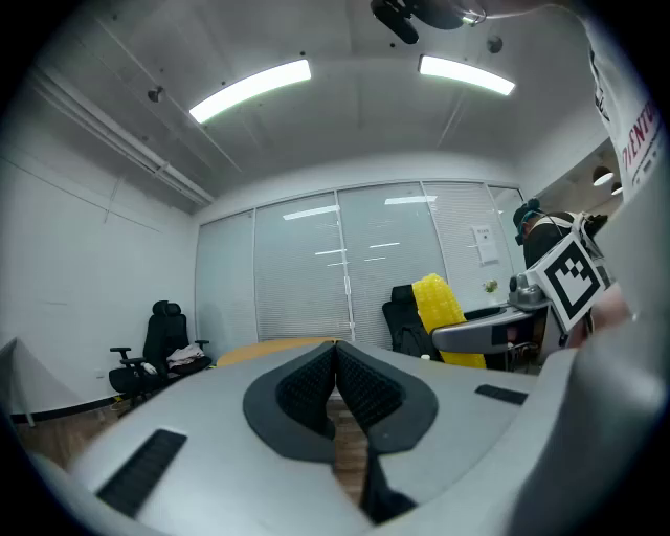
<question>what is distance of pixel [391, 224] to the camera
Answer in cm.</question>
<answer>169.6 centimetres</answer>
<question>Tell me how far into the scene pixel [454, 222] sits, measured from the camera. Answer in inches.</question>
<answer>62.9 inches</answer>
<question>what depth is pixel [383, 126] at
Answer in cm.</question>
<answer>197.8 centimetres</answer>
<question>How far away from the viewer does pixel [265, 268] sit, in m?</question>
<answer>1.794 metres</answer>
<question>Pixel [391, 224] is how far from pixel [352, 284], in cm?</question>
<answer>80.3 centimetres</answer>
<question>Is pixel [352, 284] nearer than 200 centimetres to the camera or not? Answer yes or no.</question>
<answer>yes</answer>
